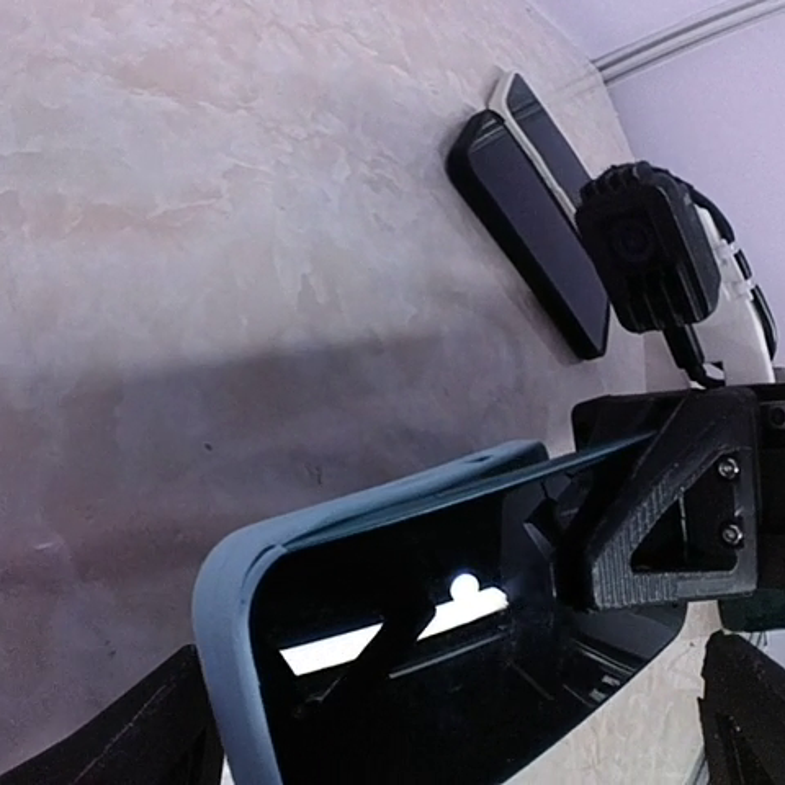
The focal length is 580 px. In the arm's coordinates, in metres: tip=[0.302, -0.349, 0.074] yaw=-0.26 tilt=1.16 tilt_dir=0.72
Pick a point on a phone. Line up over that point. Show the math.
Phone: pixel (493, 172)
Where the gripper would land: (428, 677)
Offset right in the image ≈ 0.097 m
Offset up in the image ≈ 0.224 m
Image right, in the arm's axes = (cos(yaw), sin(yaw)) = (cos(-0.26), sin(-0.26)) = (0.966, -0.257)
Image up, in the arm's axes = (-sin(yaw), cos(yaw)) = (0.257, 0.966)
Move = offset right * image right + offset up * image up = 0.097 * (0.966, -0.257) + 0.224 * (0.257, 0.966) = (0.151, 0.191) m
New position = tip + move = (0.302, -0.349) + (0.151, 0.191) = (0.453, -0.158) m
Length of the move = sqrt(0.151^2 + 0.191^2) = 0.243 m
Lined up before moving (within 0.02 m)? 0.243 >= 0.02, so no
